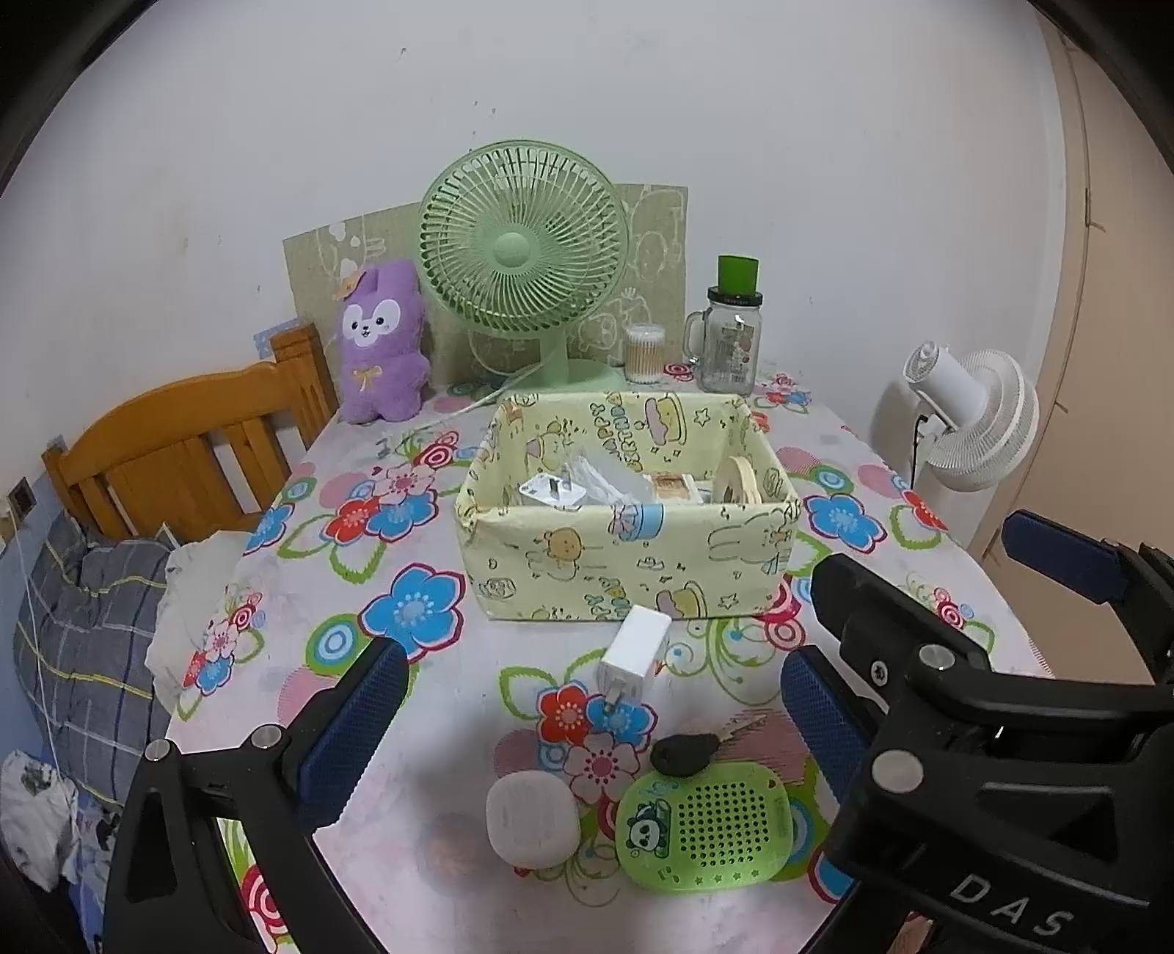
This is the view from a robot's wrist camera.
Prompt: Give the true size of the white charger at (637, 647) along its longest axis.
Response: 2.5 in

Prompt: Checking: how far is the white charger at (637, 647) from my camera right now?
Response: 9.5 in

